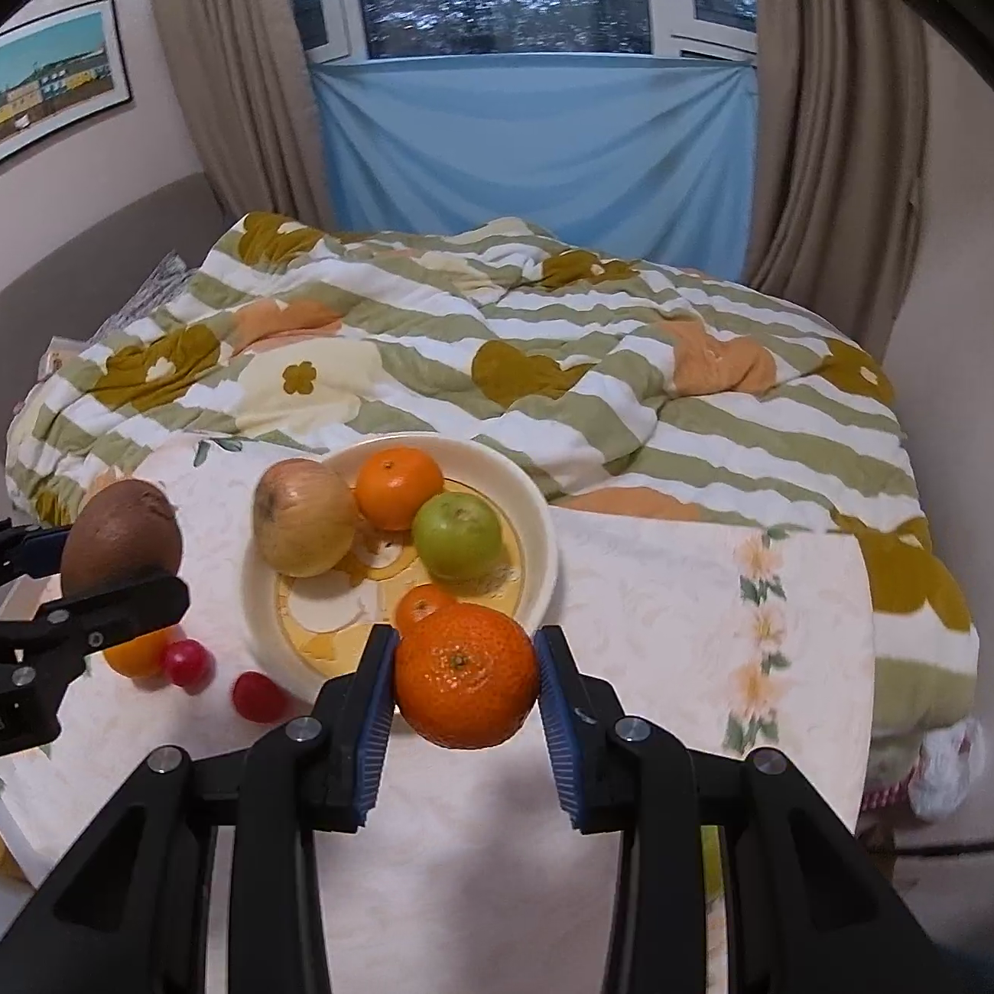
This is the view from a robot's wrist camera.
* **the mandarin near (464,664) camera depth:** 10.0 centimeters
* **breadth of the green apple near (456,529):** 4.9 centimeters
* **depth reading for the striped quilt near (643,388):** 62.1 centimeters
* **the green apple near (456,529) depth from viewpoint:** 25.5 centimeters
